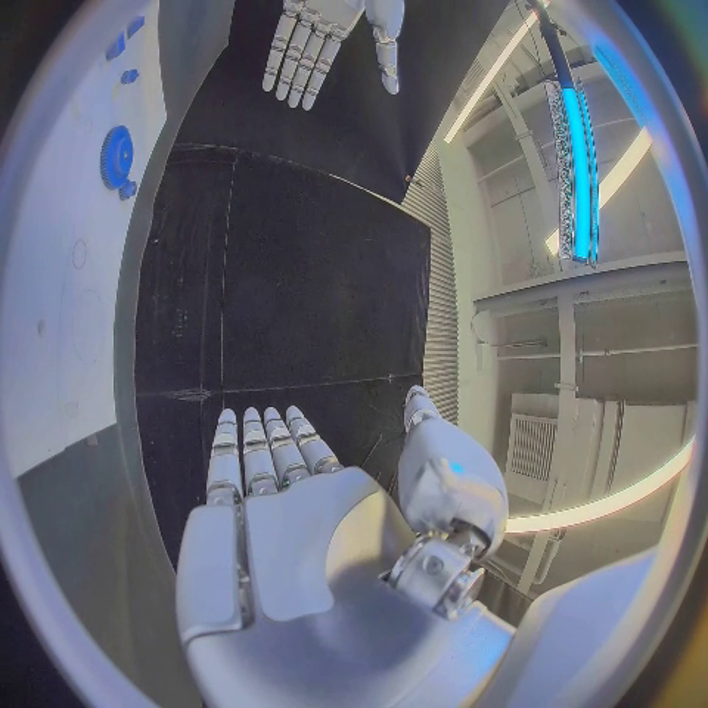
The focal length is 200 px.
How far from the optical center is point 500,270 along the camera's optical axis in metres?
1.852

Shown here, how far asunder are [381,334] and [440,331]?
0.557m

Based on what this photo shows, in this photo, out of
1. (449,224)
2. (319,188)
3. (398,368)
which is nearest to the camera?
(319,188)

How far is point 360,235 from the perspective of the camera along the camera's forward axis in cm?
89.9

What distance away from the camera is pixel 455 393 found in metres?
1.367

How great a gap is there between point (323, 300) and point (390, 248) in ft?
1.492

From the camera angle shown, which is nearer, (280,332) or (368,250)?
(280,332)

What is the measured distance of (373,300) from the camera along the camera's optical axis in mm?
939

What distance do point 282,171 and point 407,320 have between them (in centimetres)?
85.1

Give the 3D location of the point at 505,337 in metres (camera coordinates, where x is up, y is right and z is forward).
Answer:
(0.144, 1.678, 1.732)

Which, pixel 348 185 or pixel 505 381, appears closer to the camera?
pixel 348 185

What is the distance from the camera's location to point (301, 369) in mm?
762

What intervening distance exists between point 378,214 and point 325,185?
0.306m

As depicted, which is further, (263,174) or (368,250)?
(368,250)

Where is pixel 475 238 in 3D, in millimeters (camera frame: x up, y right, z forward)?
(944, 1311, 1664)

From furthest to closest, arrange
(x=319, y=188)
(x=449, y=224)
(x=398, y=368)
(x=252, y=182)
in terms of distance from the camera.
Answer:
(x=449, y=224) > (x=398, y=368) > (x=319, y=188) > (x=252, y=182)

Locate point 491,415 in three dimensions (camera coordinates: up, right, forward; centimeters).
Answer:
(-50.4, 148.9, 170.7)

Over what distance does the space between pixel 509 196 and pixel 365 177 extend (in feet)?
6.630

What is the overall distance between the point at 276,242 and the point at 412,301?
0.744 metres

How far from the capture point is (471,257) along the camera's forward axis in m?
1.583

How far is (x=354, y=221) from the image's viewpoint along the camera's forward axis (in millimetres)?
882

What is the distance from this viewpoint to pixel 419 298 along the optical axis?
1.104 meters

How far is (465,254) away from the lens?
153.3 cm
